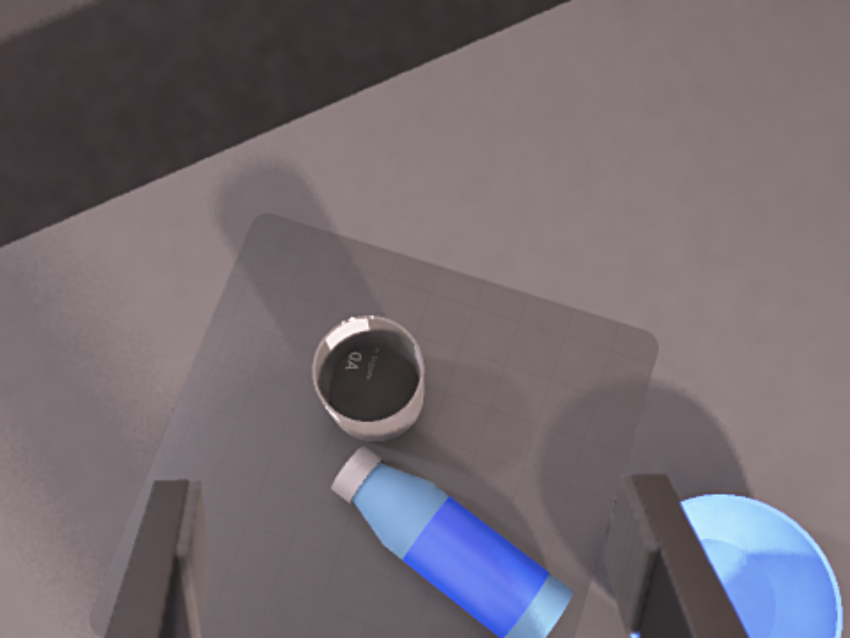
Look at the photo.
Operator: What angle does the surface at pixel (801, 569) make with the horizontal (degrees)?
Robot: 58°
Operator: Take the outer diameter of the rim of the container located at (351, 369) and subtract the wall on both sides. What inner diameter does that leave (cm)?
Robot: 5.5 centimeters
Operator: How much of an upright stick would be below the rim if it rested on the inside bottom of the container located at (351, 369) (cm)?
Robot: 5.8 centimeters
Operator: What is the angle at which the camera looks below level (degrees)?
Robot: 74°
